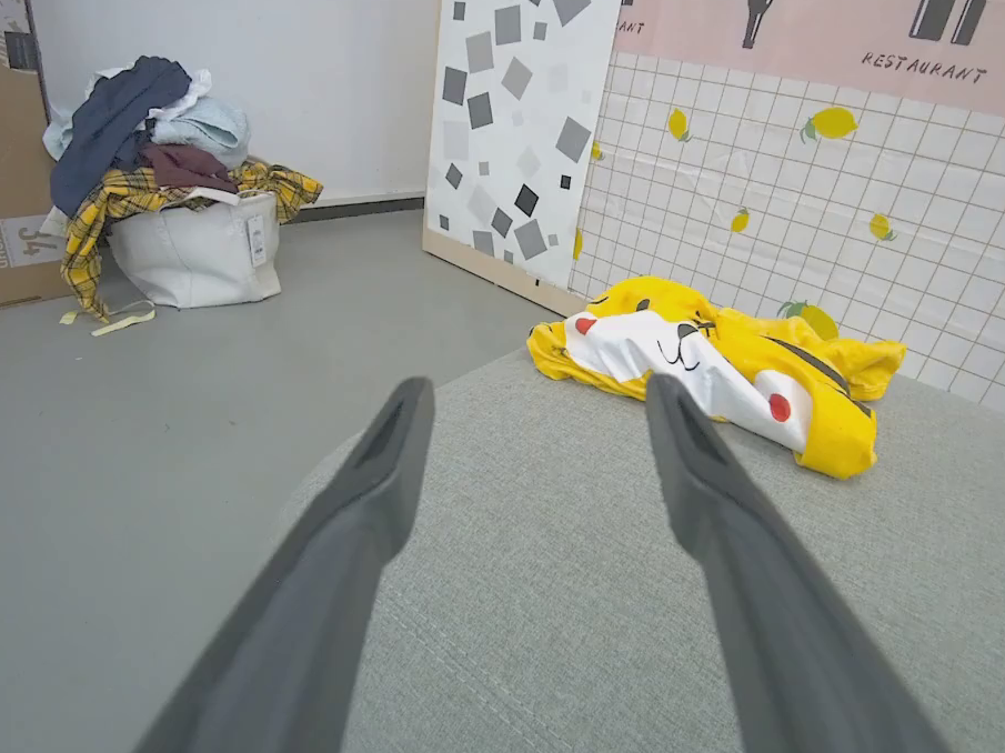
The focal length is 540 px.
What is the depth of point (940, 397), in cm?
47.7
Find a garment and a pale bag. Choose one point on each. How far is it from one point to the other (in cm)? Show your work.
Garment: at (149, 87), depth ≈ 103.5 cm
Pale bag: at (193, 255), depth ≈ 113.2 cm
Offset across the image ≈ 31.6 cm
Depth offset = 113.2 - 103.5 = 9.7 cm
Straight-line distance = √(offset across the image² + depth offset²) = √(31.6² + 9.7²) = 33.1 cm
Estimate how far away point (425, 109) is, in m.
1.911
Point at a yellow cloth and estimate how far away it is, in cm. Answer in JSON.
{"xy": [129, 194], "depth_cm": 99.9}
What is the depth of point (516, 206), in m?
1.388
